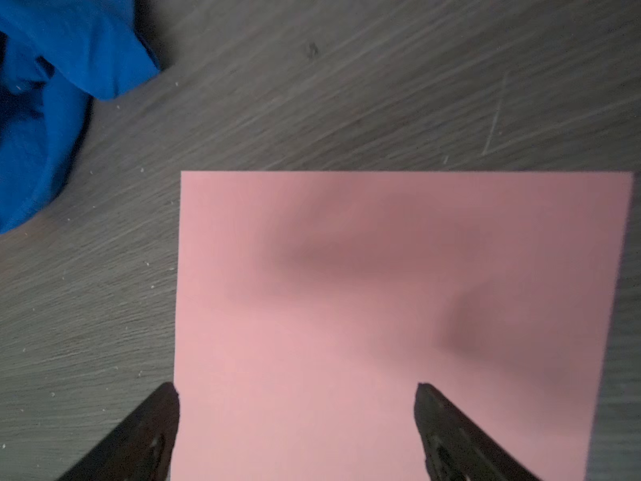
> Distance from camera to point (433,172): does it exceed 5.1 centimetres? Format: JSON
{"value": true}
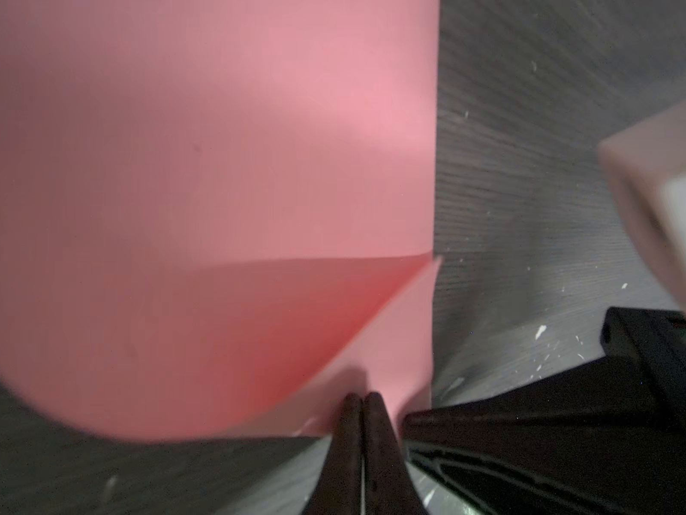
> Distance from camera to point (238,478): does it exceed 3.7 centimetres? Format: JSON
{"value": true}
